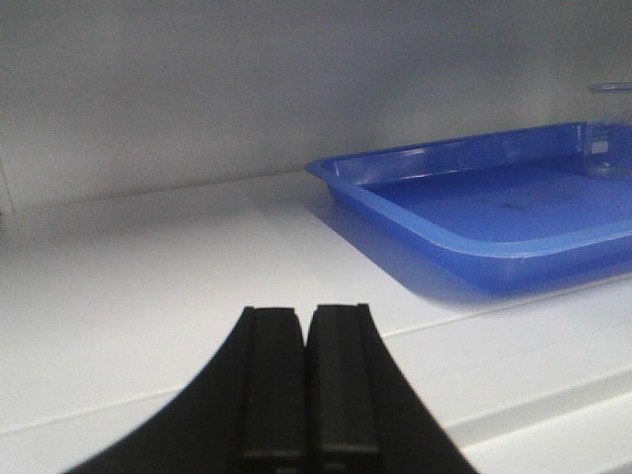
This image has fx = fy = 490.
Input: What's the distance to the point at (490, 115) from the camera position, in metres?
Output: approximately 0.626 m
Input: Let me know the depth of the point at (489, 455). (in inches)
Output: approximately 5.9 in
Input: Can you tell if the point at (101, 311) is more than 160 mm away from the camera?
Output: yes
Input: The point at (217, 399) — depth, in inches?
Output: approximately 3.2 in
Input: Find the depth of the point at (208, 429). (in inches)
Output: approximately 2.8 in
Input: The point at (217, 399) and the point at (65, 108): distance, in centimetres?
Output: approximately 46.8 cm
